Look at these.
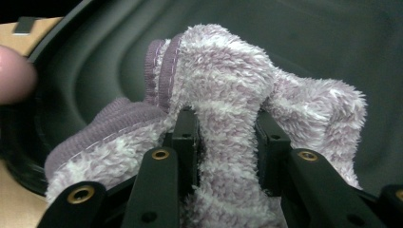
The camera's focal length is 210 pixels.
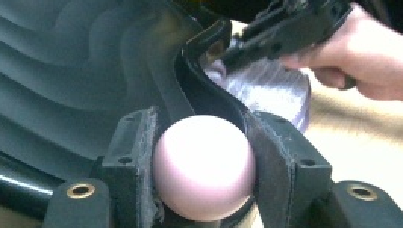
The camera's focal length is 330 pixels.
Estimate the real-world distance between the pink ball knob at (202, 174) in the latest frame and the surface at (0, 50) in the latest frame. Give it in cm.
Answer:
14.2cm
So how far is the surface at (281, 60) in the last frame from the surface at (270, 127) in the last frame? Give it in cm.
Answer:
24.3cm
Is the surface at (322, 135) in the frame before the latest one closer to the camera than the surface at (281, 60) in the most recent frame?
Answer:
Yep
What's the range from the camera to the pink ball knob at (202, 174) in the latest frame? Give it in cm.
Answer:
8.9cm
